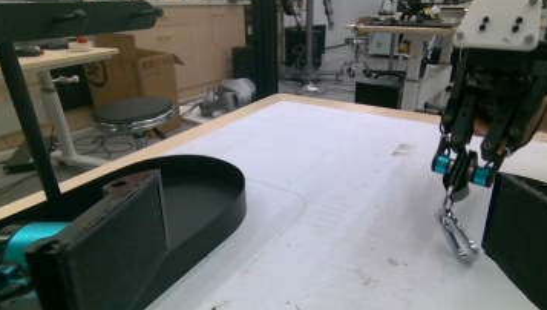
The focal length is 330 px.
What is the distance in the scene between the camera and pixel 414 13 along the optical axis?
2080 millimetres

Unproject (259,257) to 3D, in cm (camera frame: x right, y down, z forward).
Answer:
(-1.1, 8.7, 28.2)

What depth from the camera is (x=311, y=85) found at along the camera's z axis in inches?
138.59

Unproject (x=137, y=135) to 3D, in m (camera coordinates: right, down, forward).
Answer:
(-0.560, -0.078, 1.405)

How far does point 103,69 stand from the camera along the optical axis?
2245 millimetres

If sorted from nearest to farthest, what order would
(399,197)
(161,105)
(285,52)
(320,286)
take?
(320,286) < (399,197) < (161,105) < (285,52)

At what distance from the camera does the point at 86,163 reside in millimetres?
1843

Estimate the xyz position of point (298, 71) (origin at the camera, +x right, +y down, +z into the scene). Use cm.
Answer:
(28.4, -94.5, 379.8)

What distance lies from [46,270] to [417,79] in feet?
7.15

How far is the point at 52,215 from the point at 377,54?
4.63m

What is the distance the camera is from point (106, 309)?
6.4 cm

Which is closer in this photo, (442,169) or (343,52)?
(442,169)

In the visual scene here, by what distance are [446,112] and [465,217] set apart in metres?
0.11

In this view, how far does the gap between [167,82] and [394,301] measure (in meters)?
2.25

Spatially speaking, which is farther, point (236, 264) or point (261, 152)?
point (261, 152)

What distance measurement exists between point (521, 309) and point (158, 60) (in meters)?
2.25

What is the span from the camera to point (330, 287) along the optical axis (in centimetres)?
24.9

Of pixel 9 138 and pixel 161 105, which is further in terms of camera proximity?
pixel 9 138

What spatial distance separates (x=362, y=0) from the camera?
14.644ft

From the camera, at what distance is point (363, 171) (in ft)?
1.37

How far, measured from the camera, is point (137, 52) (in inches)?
87.60

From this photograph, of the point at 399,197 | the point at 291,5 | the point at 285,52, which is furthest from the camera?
the point at 285,52

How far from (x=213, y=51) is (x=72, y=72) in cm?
134.1
